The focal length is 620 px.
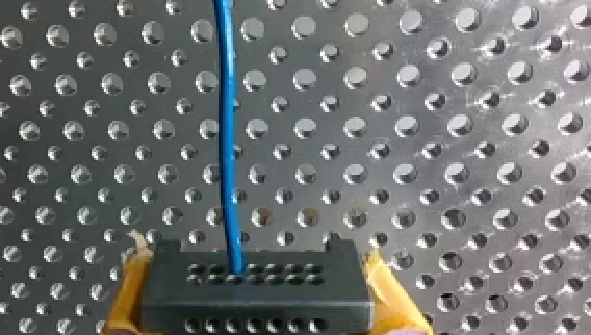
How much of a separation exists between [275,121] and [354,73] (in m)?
0.04

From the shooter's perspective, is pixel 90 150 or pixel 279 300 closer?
pixel 279 300

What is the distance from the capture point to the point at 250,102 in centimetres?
25.5

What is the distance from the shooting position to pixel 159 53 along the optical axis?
25.0 cm

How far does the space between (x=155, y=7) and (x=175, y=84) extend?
31 millimetres

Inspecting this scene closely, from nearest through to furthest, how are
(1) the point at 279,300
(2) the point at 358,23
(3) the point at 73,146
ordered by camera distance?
(1) the point at 279,300 → (2) the point at 358,23 → (3) the point at 73,146

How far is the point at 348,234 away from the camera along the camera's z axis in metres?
0.27

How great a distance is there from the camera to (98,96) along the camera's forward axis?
0.26 m

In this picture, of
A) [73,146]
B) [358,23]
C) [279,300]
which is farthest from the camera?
[73,146]

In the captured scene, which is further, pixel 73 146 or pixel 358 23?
pixel 73 146

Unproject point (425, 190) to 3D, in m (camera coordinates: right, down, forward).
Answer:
(0.053, 0.010, 0.264)

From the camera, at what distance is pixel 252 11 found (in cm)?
24.2

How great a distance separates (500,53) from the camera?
243mm

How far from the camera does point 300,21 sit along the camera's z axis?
0.803 feet

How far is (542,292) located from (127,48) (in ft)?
0.66

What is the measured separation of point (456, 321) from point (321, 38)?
0.14 m

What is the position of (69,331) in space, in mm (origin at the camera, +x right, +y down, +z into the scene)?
(-112, 82, 301)

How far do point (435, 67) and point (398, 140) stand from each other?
0.03 m

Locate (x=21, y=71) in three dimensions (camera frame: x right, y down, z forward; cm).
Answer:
(-11.4, -4.0, 25.6)

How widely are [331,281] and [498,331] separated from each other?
200 mm

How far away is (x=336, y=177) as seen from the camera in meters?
0.26

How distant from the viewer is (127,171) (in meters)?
0.27

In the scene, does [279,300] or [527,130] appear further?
[527,130]
